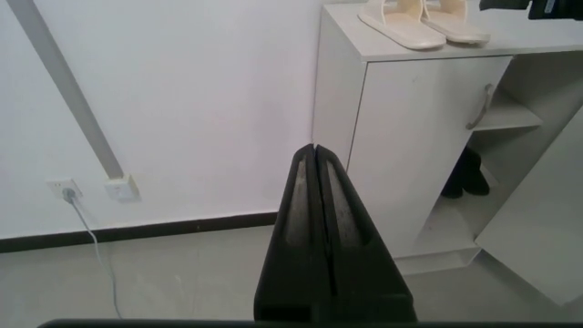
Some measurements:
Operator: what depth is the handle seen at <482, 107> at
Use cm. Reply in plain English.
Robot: 41.1 cm from the camera.
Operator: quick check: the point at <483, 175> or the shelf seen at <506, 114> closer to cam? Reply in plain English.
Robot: The shelf seen at <506, 114>, I think.
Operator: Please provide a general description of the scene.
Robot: The image shows an indoor space with a white wall, a dark baseboard and a pale floor. A white cabinet stands on the right with light-coloured footwear on top and dark footwear inside, while a white cable is plugged into a wall socket on the left. A black gripper extends into the centre of the view.
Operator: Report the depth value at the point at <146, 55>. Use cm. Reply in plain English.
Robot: The camera is 51.7 cm from the point at <146, 55>.
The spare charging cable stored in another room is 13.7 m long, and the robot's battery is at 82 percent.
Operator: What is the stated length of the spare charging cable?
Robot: The spare charging cable is stated to be 13.7 m long.
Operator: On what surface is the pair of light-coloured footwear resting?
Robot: The pair is resting on the top of a white cabinet.
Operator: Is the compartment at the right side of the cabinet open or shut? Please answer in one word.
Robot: Open
